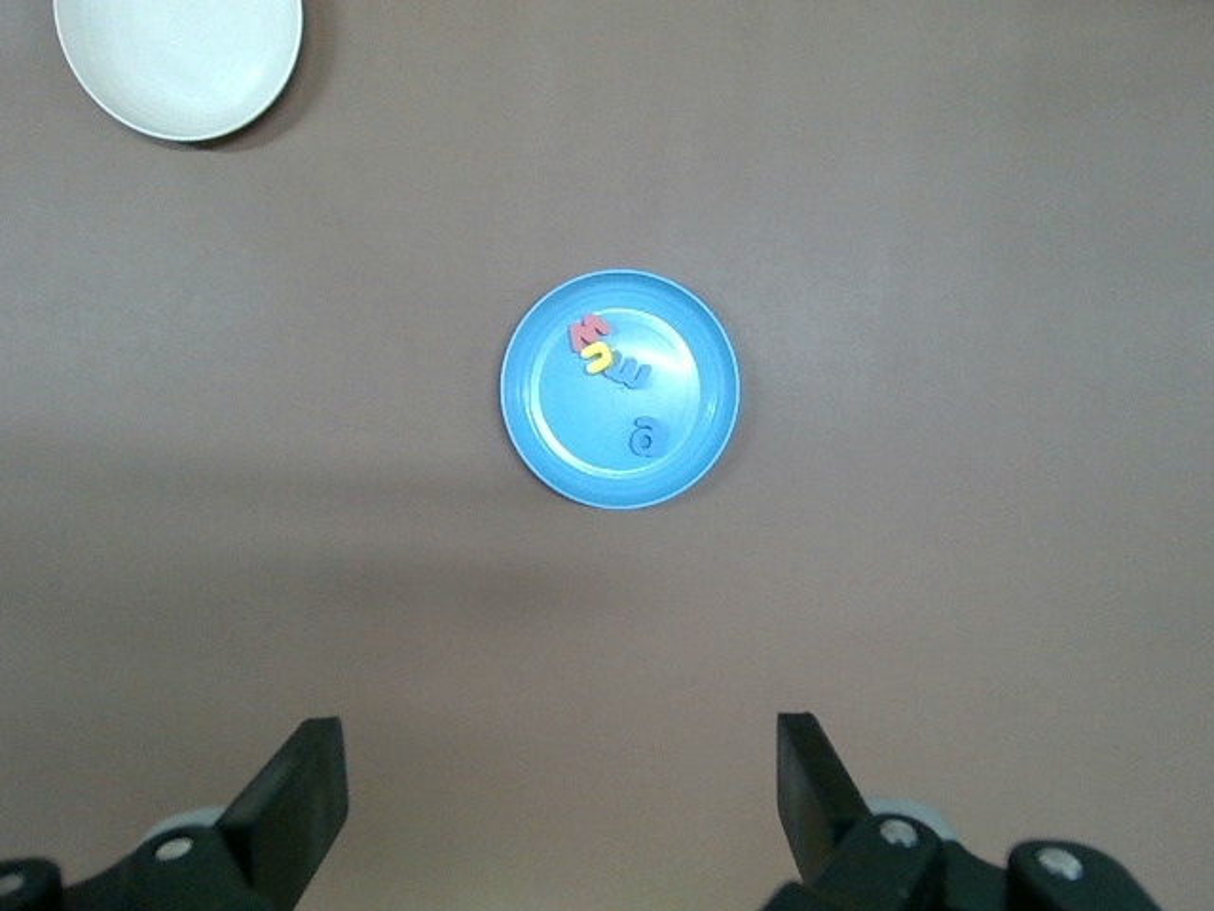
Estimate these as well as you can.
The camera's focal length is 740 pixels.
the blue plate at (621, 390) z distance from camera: 628 mm.
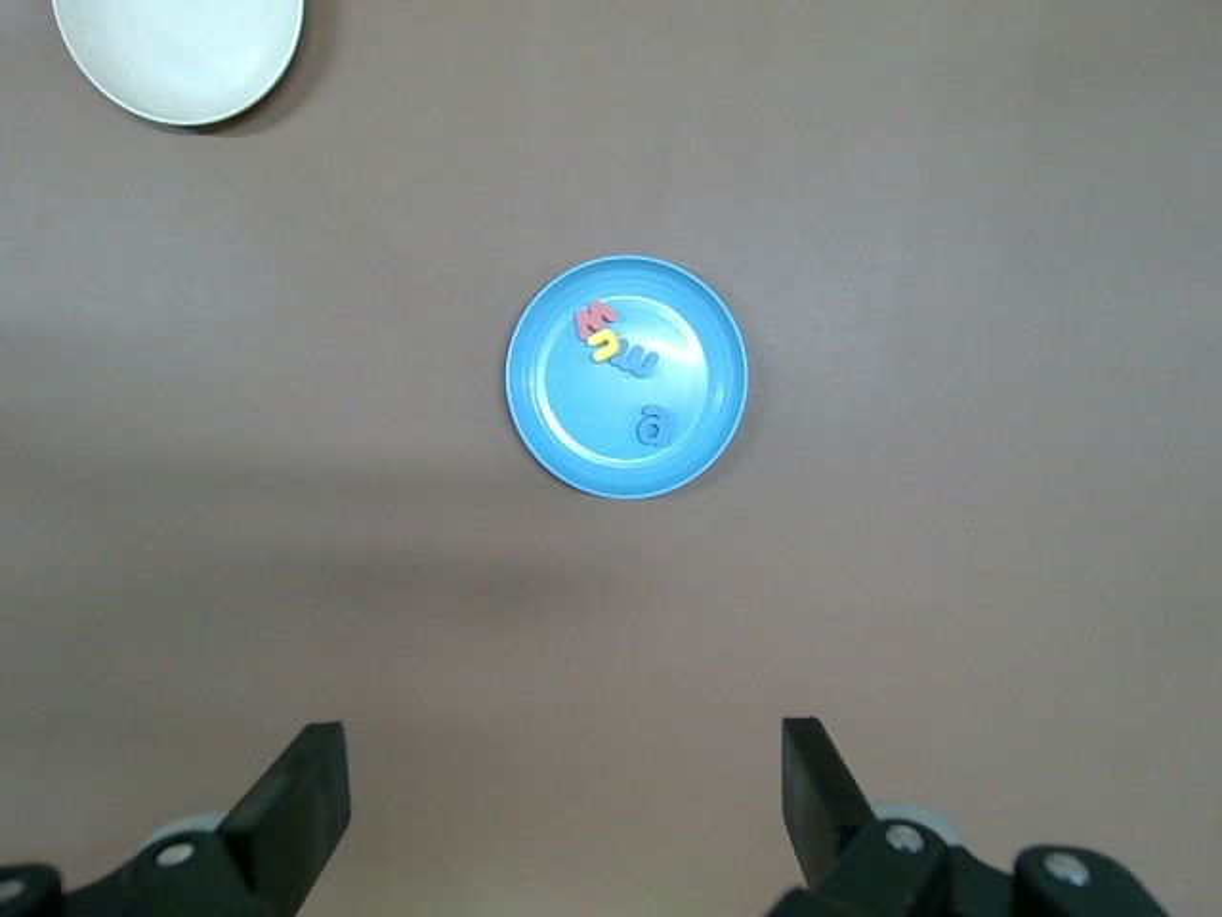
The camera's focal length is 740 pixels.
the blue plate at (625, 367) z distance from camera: 623 mm.
